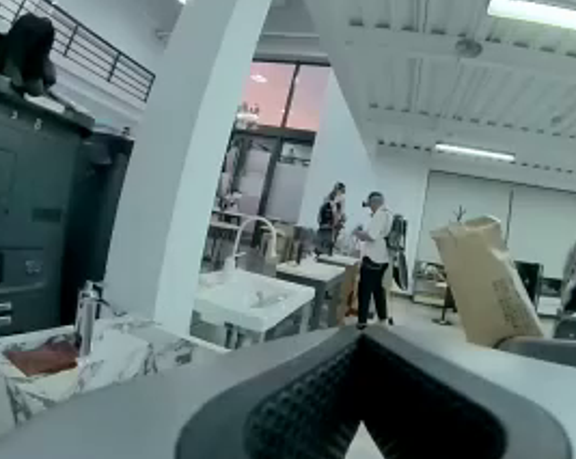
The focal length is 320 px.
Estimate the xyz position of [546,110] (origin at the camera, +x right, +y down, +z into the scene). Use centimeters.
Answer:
(296.3, -130.4, 281.2)

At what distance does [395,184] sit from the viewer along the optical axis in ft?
17.418

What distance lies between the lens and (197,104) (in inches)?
39.45

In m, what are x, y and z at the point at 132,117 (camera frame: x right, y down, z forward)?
(-3.445, -2.307, 6.664)

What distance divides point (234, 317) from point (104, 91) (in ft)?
21.451

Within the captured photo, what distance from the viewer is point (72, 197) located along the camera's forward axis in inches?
51.86

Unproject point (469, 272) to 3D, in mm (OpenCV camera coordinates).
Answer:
(109, 30, 180)

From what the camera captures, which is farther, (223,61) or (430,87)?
(430,87)

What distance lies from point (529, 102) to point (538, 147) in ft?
3.325

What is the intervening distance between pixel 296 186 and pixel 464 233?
20.491 ft

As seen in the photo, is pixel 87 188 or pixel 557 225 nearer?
pixel 87 188

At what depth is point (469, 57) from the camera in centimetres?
187.0

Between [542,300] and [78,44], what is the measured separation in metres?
9.552

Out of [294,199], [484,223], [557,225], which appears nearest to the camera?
[484,223]

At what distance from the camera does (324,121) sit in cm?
566.1

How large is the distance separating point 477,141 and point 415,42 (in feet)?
7.270

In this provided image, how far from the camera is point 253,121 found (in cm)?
671.9

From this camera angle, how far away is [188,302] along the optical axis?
3.859ft

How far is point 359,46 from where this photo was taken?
8.175ft

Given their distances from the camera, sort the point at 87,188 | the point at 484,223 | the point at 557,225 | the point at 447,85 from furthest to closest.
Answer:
1. the point at 557,225
2. the point at 447,85
3. the point at 87,188
4. the point at 484,223

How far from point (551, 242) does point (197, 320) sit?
18.291 ft

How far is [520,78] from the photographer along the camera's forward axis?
2.419m
